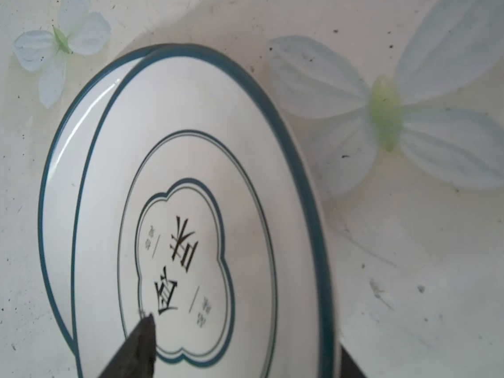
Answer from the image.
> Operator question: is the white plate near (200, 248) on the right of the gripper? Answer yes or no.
no
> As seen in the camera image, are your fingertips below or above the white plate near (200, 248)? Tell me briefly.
In the camera image, the fingertips are below the white plate near (200, 248).
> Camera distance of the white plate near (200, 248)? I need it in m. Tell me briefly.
Approximately 0.148 metres.
